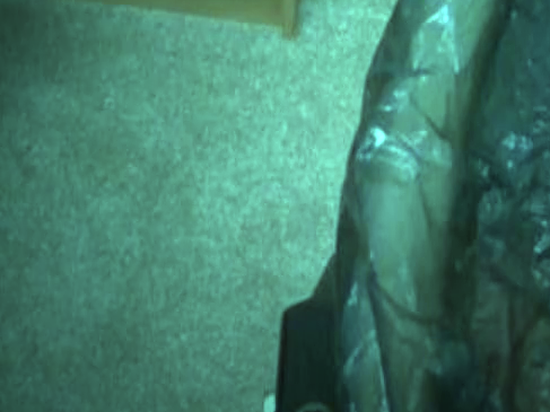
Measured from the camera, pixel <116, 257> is 21in away.
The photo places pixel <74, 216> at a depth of 22in.
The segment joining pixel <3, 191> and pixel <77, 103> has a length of 4in.
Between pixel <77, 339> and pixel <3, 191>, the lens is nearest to pixel <77, 339>.
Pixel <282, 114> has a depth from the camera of 25in.
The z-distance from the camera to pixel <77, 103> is 25in.
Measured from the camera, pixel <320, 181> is 23in away.
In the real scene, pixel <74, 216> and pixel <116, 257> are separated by 2in, point to point.
